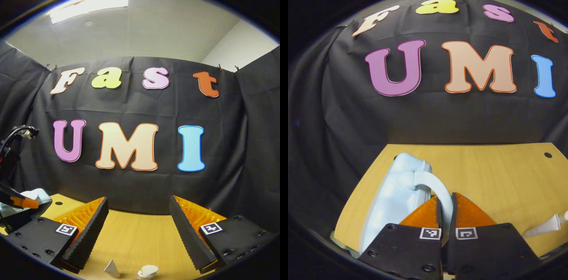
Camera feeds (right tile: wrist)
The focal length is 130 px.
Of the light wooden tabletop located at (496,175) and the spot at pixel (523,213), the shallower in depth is the spot at pixel (523,213).
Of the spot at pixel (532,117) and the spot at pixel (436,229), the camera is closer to the spot at pixel (436,229).
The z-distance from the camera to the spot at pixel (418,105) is 0.54 m.
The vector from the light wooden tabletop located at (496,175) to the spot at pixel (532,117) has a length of 0.41 m.
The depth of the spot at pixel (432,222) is 0.08 m.
